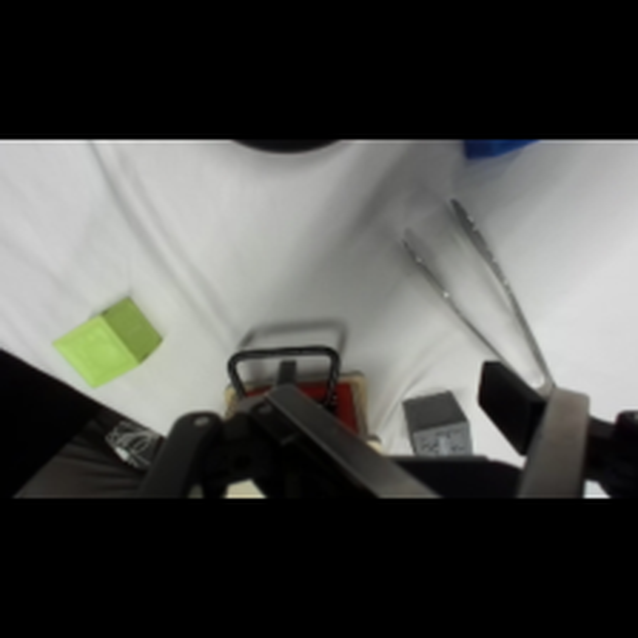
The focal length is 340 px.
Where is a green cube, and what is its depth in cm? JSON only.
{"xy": [115, 343], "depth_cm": 31.2}
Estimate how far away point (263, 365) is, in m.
0.375
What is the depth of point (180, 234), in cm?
32.3
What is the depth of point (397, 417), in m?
0.401
